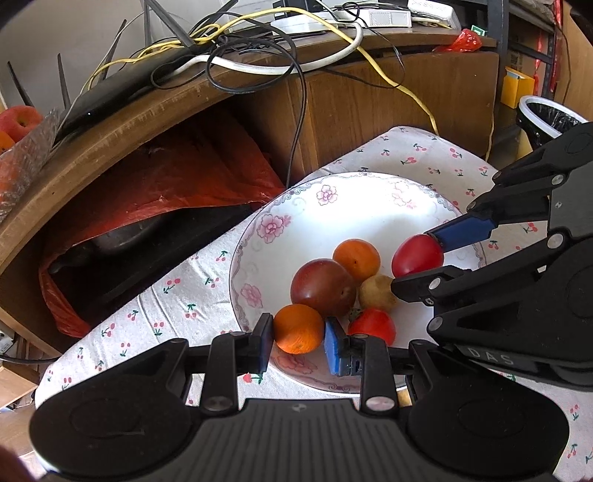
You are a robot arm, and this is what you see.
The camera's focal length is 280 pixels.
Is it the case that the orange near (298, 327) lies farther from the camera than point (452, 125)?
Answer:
No
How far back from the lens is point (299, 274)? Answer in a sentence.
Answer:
Seen from the camera, point (299, 274) lies at a depth of 0.173 m.
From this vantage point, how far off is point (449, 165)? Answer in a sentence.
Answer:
The estimated depth of point (449, 165) from the camera is 0.266 m.
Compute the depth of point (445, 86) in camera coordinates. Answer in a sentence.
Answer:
From the lens, point (445, 86) is about 0.304 m away.
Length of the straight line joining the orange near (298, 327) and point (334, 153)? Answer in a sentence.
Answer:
The distance from the orange near (298, 327) to point (334, 153) is 0.227 m.
